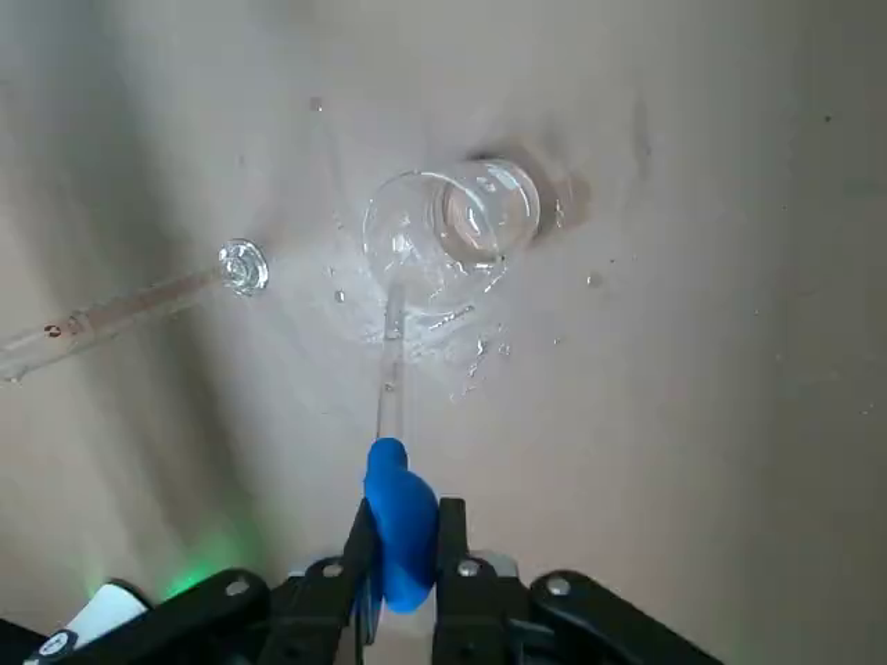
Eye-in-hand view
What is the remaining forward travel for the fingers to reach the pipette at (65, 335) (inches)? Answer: That'd be 9.1 inches.
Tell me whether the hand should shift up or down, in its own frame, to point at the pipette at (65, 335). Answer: The gripper should go up.
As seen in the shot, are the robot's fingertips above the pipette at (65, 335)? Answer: No.
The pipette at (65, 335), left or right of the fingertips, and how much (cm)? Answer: Probably 26.6 centimetres to the left.
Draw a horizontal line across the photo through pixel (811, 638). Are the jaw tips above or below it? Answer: In the photo, the jaw tips are above pixel (811, 638).
